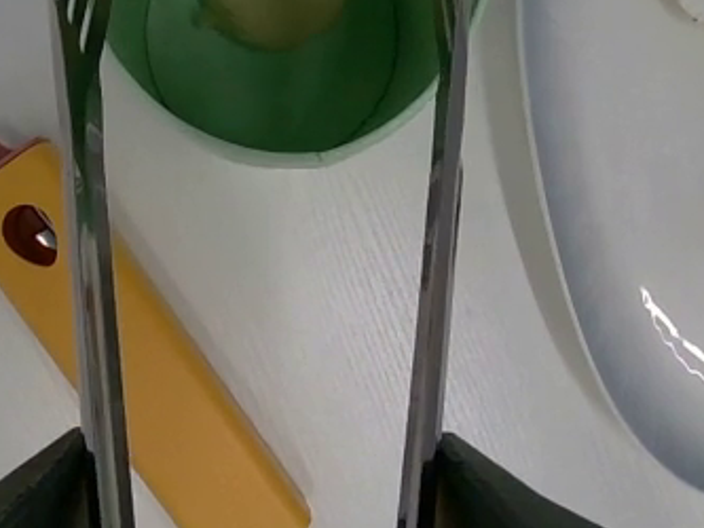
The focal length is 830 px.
Operator: please estimate depth for pixel (328, 252)
Measure in centimetres. No need to be exact. Reply in plain English.
Robot: The camera's distance to pixel (328, 252) comes out to 37 cm.
Operator: Would you say pixel (70, 227) is behind pixel (368, 455), depth-wise, from the camera's view? (Y/N)
Robot: N
Operator: What depth would a depth sensor at the camera report for pixel (130, 214)? Measure in centimetres. No need to be exact. Reply in plain English.
Robot: In this image, the depth of pixel (130, 214) is roughly 35 cm.
Operator: Does pixel (345, 106) sit beyond the 20 cm mark from the camera? (Y/N)
Robot: Y
Operator: depth of pixel (144, 412)
Measure in centimetres. No need to be exact. Reply in plain English.
Robot: From the lens, pixel (144, 412) is about 34 cm away.
Operator: Camera distance of pixel (390, 271)? Measure in centimetres. No need to be exact. Reply in plain English.
Robot: Pixel (390, 271) sits 37 cm from the camera.
